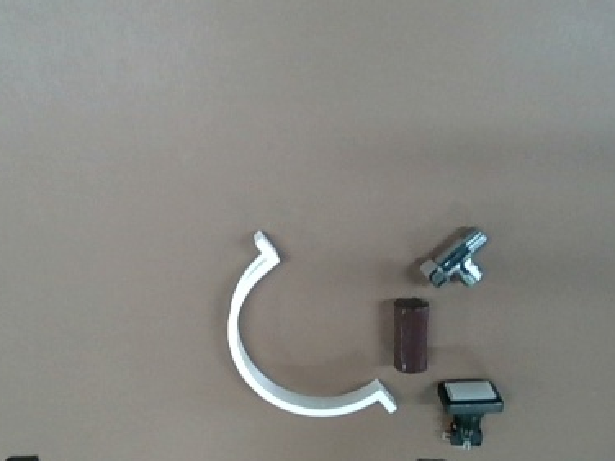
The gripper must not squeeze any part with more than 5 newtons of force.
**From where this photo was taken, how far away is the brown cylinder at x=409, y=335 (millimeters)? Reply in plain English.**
The estimated depth of the brown cylinder at x=409, y=335 from the camera is 546 mm.

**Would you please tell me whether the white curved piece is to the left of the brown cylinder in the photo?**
Yes, it is.

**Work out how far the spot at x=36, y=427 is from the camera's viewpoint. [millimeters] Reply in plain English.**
The camera's distance to the spot at x=36, y=427 comes out to 575 mm.

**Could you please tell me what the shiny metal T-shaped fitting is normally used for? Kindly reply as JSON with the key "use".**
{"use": "joining pipes or hoses"}

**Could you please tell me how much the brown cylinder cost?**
Can't tell from the photo.

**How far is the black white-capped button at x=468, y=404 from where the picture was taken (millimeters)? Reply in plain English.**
The distance between the lens and the black white-capped button at x=468, y=404 is 560 mm.

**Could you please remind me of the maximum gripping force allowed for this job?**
5 newtons

